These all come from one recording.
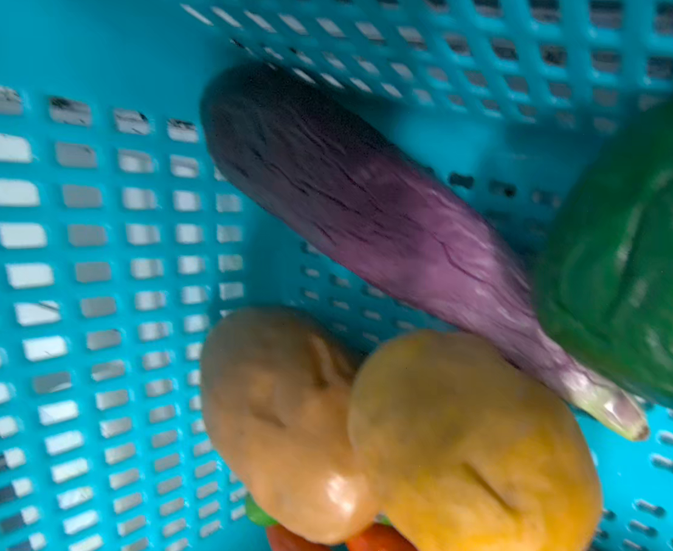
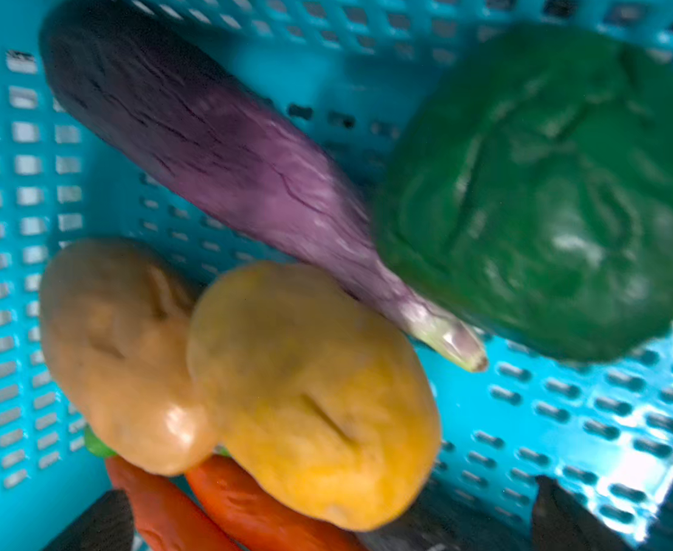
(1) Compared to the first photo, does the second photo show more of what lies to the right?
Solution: Yes
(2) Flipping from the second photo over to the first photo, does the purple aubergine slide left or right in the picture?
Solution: Right
